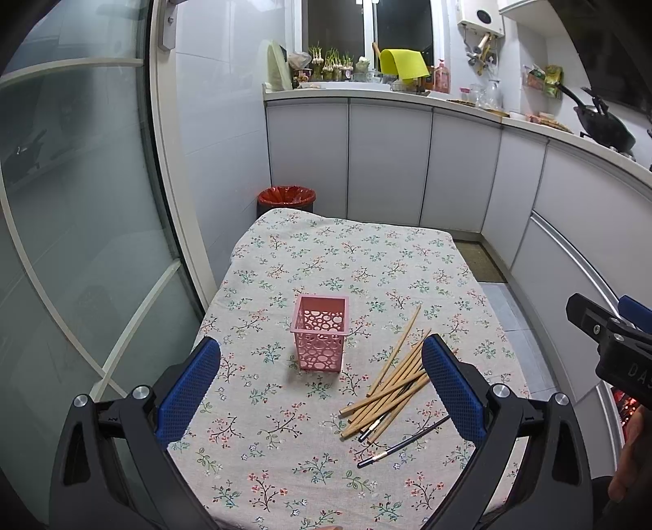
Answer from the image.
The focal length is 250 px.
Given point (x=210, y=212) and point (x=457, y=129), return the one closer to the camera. I'd say point (x=210, y=212).
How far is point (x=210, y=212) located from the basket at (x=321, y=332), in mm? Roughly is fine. The distance is about 587 millimeters.
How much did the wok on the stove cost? The photo doesn't show what the wok cost, so I can't tell.
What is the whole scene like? This is a kitchen with pale grey cabinets curving around a table covered in a flowery cloth. A glass door with a white frame stands on the left, and a window is at the back above the counter. Black gripper jaws with blue pads reach in from the bottom corners.
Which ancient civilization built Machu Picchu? Machu Picchu was built by the Inca in the fifteenth century.
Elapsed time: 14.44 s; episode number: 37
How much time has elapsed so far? 14.44 s
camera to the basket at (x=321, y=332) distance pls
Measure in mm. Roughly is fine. 324 millimeters or so.
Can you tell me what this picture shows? It shows a kitchen seen from a gripper's camera, with a table in the middle holding a small pink holder and a loose pile of sticks and pens or pencils.
